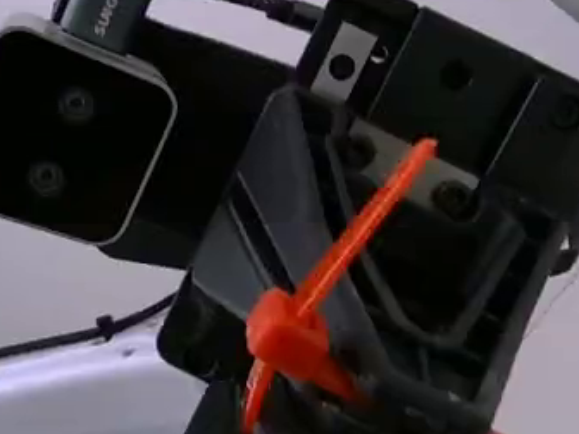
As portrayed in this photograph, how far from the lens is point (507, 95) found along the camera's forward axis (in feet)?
0.47

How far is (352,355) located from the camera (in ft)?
0.27

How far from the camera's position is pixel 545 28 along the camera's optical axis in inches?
31.76

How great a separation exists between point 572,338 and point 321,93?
689mm

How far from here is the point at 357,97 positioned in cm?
15.2

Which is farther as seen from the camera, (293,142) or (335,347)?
(293,142)

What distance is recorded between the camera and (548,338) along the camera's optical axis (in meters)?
0.79

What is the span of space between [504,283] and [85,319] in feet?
2.49

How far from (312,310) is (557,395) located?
2.310 ft

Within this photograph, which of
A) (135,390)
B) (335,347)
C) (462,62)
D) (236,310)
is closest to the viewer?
(335,347)

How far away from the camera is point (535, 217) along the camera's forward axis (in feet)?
0.45

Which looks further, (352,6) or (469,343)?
(352,6)

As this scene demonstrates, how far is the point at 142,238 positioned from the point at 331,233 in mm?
79

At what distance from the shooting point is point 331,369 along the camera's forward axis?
7.9 centimetres

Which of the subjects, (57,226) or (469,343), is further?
(57,226)

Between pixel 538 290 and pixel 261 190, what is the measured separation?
0.05m

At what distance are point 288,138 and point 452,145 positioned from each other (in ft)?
0.14

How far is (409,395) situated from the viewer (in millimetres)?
78

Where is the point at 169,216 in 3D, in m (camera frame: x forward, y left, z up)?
(0.167, 0.030, 0.000)

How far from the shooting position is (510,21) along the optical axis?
803 mm

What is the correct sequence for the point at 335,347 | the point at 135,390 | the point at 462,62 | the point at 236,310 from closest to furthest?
the point at 335,347, the point at 236,310, the point at 462,62, the point at 135,390

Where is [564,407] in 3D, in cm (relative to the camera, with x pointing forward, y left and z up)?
(68.9, -26.7, -18.5)

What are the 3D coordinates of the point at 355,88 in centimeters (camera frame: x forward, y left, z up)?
(15.1, -1.5, 2.9)
